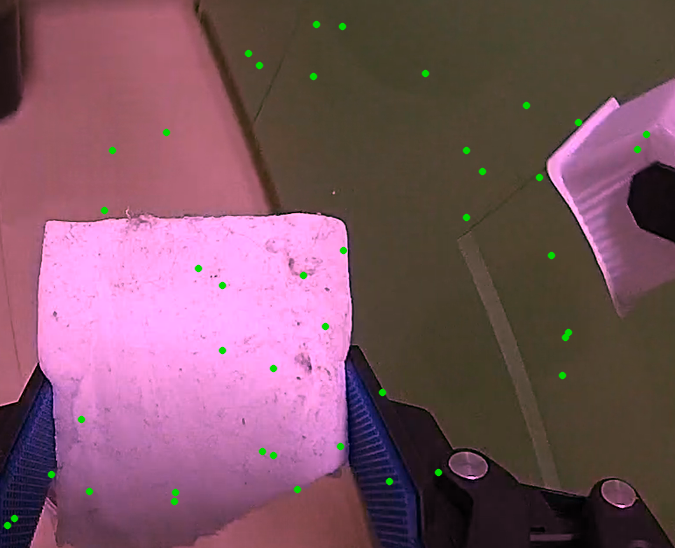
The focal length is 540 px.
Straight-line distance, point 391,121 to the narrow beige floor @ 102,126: 56.9 cm.
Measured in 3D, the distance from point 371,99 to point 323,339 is 55.4 cm.
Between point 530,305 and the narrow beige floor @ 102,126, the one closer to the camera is point 530,305.
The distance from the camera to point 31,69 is 85.9 cm.
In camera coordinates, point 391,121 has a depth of 59.1 cm.
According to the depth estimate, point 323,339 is 10.8 cm from the camera.
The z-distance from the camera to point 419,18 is 50.5 cm.
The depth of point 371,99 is 61.5 cm.
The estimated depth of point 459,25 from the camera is 46.3 cm.
